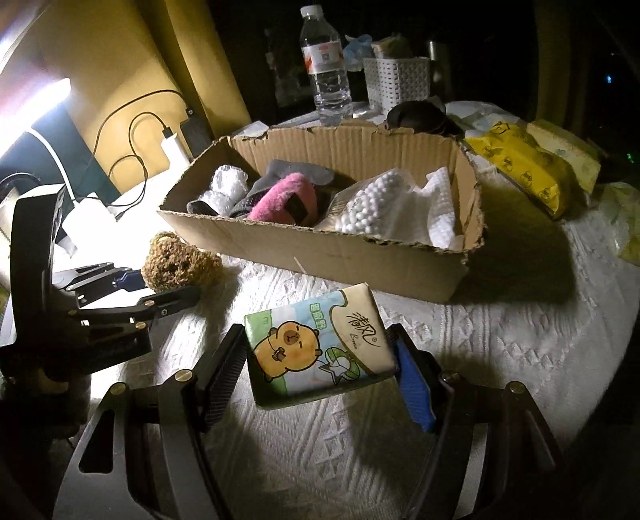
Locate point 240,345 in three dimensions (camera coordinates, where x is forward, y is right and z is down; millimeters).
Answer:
(103, -35, 38)

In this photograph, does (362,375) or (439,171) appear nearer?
(362,375)

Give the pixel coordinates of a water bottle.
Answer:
[328, 68]

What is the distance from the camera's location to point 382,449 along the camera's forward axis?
11.1cm

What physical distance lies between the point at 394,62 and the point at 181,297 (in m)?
0.434

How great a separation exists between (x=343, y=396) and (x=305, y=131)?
0.232 meters

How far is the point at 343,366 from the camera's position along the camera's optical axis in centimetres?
9.5

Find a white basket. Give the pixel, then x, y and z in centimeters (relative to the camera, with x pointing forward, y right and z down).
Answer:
(396, 80), at (31.6, 13.2, -30.4)

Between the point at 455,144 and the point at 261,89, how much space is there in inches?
16.17

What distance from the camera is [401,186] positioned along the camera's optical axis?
160 millimetres

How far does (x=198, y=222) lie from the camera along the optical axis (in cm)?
17.5

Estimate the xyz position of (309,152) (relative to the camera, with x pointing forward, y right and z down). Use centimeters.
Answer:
(23.8, -0.9, -11.3)

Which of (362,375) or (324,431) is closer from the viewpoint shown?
(362,375)

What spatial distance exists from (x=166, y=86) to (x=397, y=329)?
1.474ft

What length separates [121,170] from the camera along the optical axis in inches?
13.67

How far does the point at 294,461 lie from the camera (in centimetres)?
11.4

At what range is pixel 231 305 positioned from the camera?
0.635ft

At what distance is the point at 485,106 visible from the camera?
28.4 cm

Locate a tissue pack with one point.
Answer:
(316,348)

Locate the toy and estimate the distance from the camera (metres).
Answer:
[180,262], 0.184 metres

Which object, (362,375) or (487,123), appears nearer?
(362,375)
